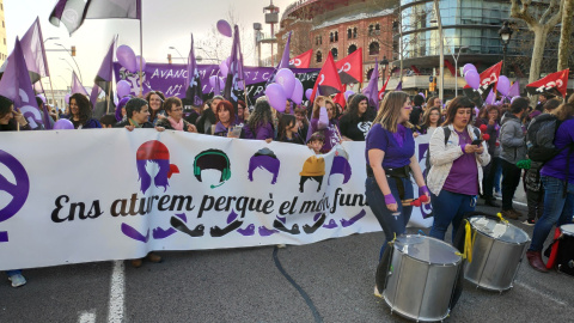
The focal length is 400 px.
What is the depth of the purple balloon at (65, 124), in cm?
443.6
